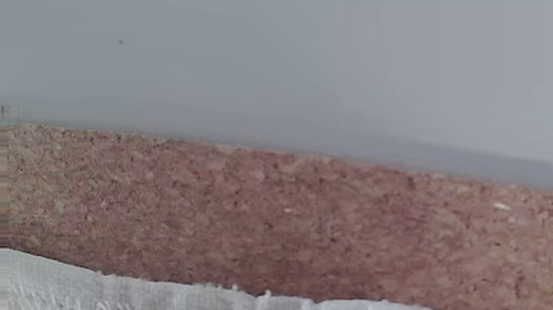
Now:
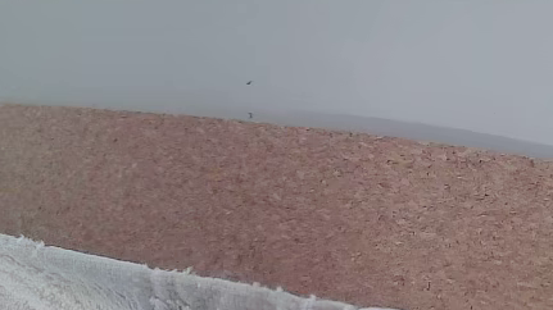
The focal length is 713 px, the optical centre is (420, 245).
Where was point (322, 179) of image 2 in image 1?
[85, 213]
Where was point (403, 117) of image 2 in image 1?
[196, 98]
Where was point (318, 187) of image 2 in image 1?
[81, 226]
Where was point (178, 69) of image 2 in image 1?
out of view
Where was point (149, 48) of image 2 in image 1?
out of view
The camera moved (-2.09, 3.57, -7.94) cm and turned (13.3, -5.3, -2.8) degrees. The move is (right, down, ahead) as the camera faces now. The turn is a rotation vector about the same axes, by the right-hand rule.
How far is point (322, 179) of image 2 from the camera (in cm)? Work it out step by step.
In image 1: (85, 213)
Lens distortion: too large to triangulate
Depth by eye ~ 19.2 cm
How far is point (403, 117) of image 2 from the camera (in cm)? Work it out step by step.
In image 1: (196, 98)
Lens distortion: too large to triangulate
Depth by eye ~ 19.3 cm
